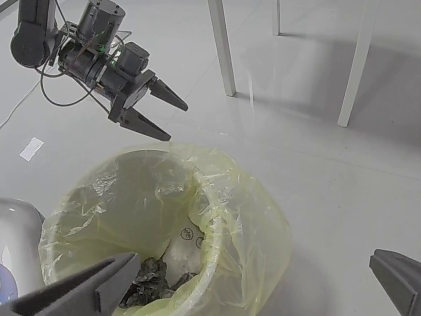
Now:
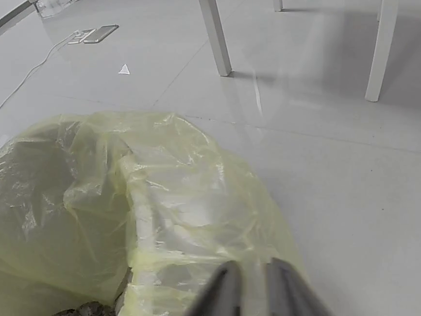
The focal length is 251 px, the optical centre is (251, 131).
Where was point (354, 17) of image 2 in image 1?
[340, 46]
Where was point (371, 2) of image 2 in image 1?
[356, 31]
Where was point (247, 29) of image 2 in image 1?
[249, 51]
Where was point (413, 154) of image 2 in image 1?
[367, 169]
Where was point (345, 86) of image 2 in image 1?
[324, 111]
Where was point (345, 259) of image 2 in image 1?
[310, 238]
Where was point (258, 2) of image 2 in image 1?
[258, 22]
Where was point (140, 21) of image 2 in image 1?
[151, 29]
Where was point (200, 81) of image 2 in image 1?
[210, 98]
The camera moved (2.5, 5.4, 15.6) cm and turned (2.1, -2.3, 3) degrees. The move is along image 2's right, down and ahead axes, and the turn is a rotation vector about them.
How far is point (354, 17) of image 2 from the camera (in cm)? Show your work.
Match in image 1: (340, 46)
Lens distortion: too large to triangulate
Estimated depth ≈ 69.1 cm
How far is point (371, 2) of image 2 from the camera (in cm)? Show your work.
Match in image 1: (356, 31)
Lens distortion: too large to triangulate
Estimated depth ≈ 75.4 cm
